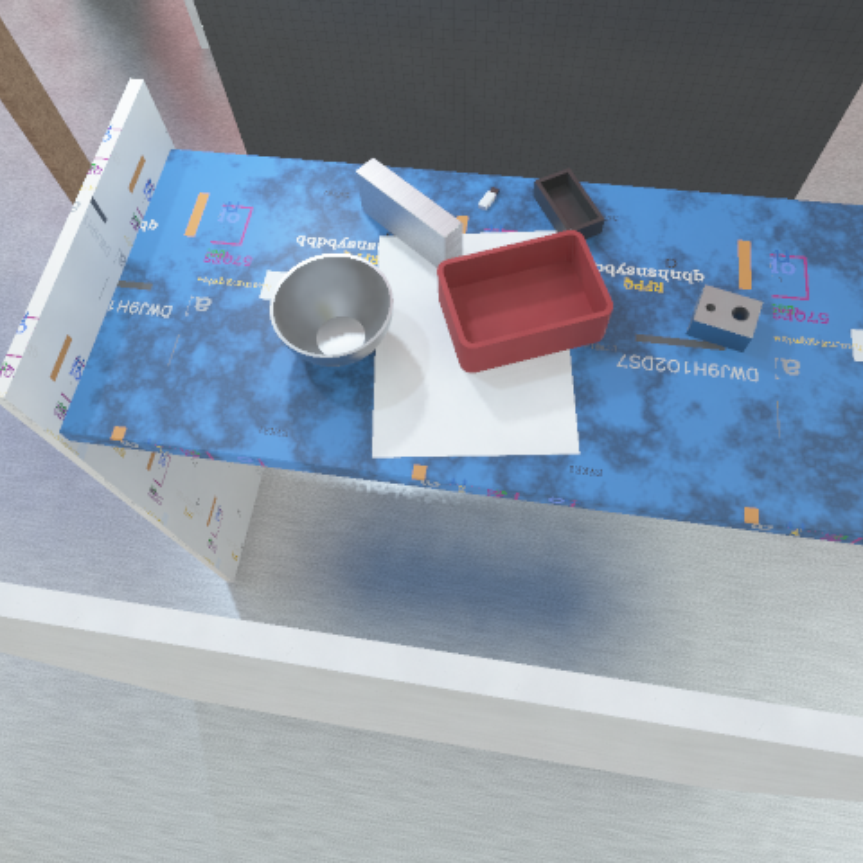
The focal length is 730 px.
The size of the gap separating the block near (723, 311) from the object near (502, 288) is 10.6 centimeters.
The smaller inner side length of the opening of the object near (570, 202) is 4.4 centimeters.
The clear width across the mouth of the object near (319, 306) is 14.9 centimeters.
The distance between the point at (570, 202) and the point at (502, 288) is 18.3 centimeters.
